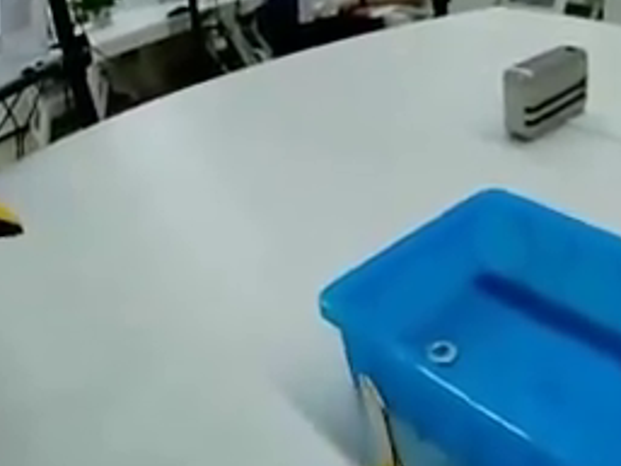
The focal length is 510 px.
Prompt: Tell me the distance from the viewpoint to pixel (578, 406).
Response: Approximately 19.4 centimeters.

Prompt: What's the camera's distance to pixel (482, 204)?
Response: Approximately 25.4 centimeters.

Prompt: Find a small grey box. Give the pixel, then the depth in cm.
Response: (542, 90), 40.1 centimeters

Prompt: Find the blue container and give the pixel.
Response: (585, 370)

